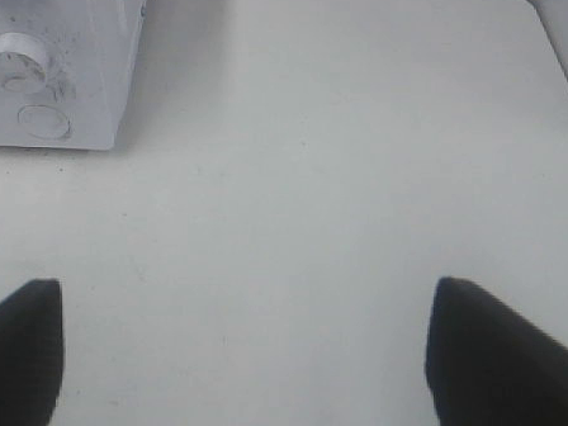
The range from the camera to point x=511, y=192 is 505mm.
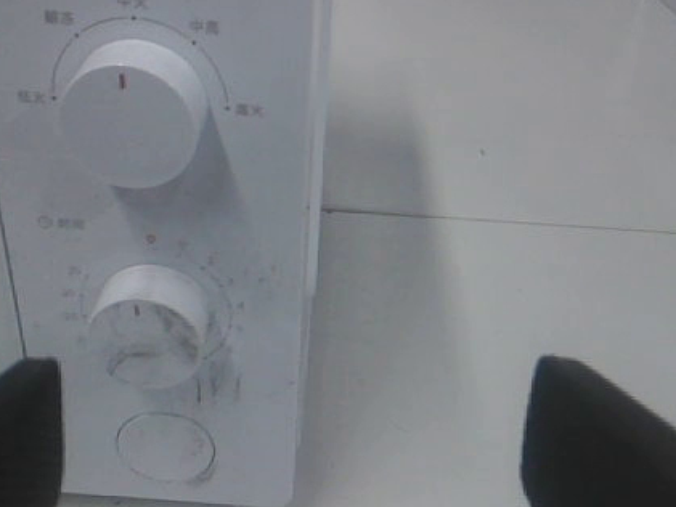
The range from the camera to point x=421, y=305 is 452mm.
